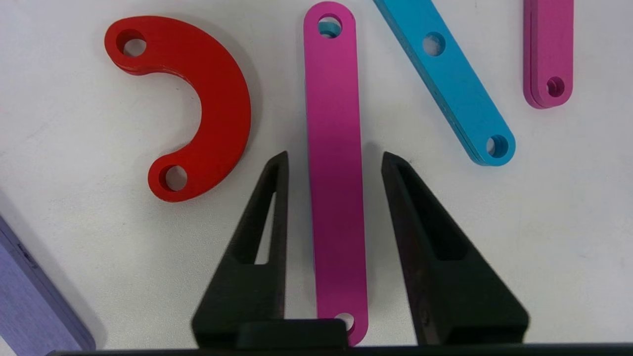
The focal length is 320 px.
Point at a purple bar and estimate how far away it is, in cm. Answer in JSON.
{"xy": [34, 296], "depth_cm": 11.1}
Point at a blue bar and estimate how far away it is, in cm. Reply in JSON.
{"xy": [447, 79], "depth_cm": 13.0}
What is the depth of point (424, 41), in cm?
13.3
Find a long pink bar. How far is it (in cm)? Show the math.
Position in the image: (335, 162)
Edge pixels: (309, 174), (362, 172)
Size in pixels = √((362 - 309)² + (174 - 172)²) = 53 px
True size ≈ 2.0 cm
Distance = focal length · true size / size in pixels = 320 · 2.0 / 53 = 12.1 cm
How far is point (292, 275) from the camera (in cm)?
12.9
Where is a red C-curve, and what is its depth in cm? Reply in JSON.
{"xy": [207, 109], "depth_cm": 11.8}
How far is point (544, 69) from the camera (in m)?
0.14
